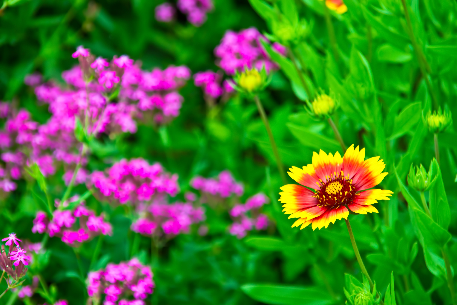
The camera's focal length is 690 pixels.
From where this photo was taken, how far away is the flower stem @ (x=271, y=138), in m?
approximately 0.456 m
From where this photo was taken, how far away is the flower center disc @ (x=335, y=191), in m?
approximately 0.388 m
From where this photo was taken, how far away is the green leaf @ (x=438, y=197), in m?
approximately 0.408 m
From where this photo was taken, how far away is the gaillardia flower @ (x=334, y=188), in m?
approximately 0.388 m
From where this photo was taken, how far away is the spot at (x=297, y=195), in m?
approximately 0.392 m
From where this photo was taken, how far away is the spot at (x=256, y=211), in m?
approximately 0.614 m
